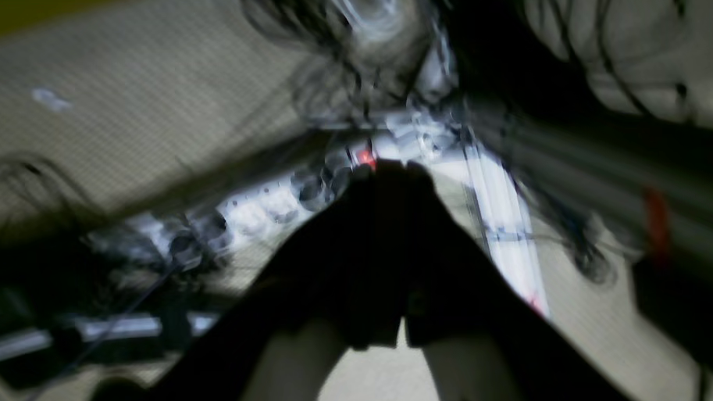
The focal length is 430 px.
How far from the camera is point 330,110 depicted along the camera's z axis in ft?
1.004

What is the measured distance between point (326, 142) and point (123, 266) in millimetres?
183

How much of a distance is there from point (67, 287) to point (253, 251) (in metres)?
0.142

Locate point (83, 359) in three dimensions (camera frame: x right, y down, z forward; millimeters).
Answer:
(-221, 129, 358)

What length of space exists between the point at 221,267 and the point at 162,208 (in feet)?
0.206

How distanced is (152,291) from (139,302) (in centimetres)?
1.4

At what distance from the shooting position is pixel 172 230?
331mm

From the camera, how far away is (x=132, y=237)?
1.081ft

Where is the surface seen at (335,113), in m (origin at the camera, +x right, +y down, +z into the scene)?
(-0.015, -0.063, 0.307)

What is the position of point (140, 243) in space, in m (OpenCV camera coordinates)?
(-0.162, 0.032, 0.331)

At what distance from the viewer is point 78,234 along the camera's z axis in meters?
0.326

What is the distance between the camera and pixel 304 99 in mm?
303

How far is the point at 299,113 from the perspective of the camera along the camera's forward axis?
1.005ft

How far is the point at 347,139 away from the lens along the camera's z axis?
31.5 cm

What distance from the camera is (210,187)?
32.2 cm

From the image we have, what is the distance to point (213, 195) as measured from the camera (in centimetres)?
32.4
